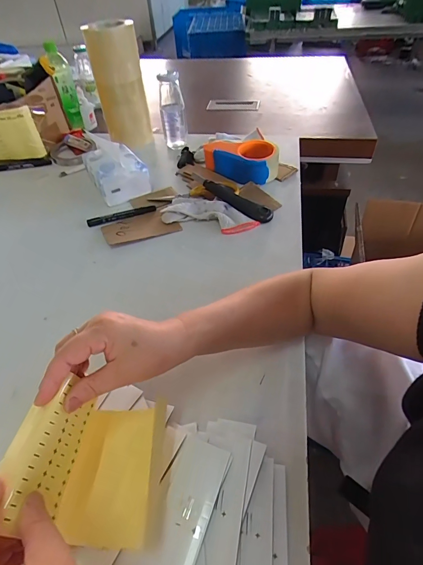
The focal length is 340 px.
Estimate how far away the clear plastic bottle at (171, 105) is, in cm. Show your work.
Edges: (167, 70), (176, 150)
True size ≈ 19.3 cm
Apparent size = √((176 − 167)² + (150 − 70)²) = 81 px
Distance from the camera = focal length × true size ÷ apparent size = 340 × 19.3 ÷ 81 = 81.0 cm
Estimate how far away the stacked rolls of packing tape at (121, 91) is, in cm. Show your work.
Edges: (105, 20), (137, 147)
True size ≈ 31.3 cm
Apparent size = √((137 − 105)² + (147 − 20)²) = 131 px
Distance from the camera = focal length × true size ÷ apparent size = 340 × 31.3 ÷ 131 = 81.2 cm
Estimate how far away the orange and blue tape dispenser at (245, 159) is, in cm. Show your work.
Edges: (204, 162), (279, 162)
True size ≈ 16.0 cm
Apparent size = 279 − 204 = 75 px
Distance from the camera = focal length × true size ÷ apparent size = 340 × 16.0 ÷ 75 = 72.5 cm
